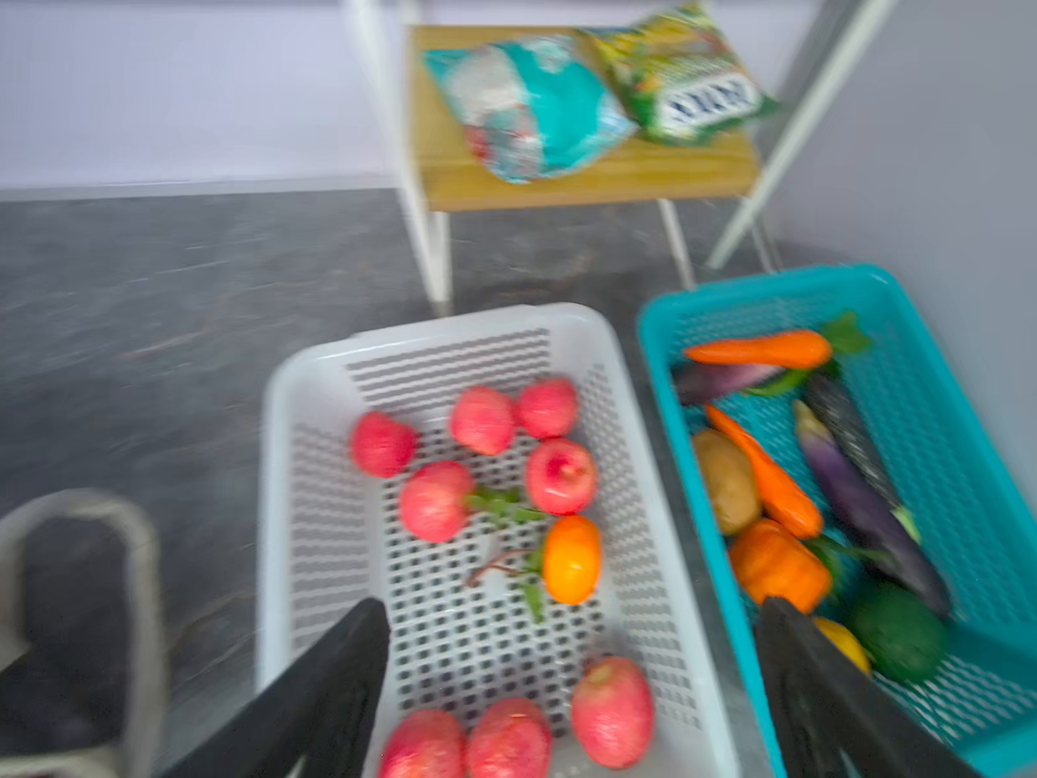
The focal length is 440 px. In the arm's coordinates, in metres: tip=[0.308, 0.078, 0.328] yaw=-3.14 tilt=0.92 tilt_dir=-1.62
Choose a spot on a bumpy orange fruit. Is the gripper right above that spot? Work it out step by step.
Bumpy orange fruit: pixel (572, 544)
Where the gripper would land: (543, 607)
Error right in the image ~ 0.020 m
Error up in the image ~ 0.041 m
Image right, in the arm's axes = (cos(yaw), sin(yaw)) = (cos(-3.14), sin(-3.14)) = (-1.000, -0.002)
Image up, in the arm's axes = (-sin(yaw), cos(yaw)) = (0.002, -1.000)
Move = error right * image right + error up * image up = 0.020 * (-1.000, -0.002) + 0.041 * (0.002, -1.000) = (-0.020, -0.041) m
New position = tip + move = (0.308, 0.078) + (-0.020, -0.041) = (0.288, 0.037) m
Distance to move = sqrt((-0.020)**2 + (-0.041)**2) = 0.046 m
Lined up (within 0.02 m)? 0.046 >= 0.02, so no
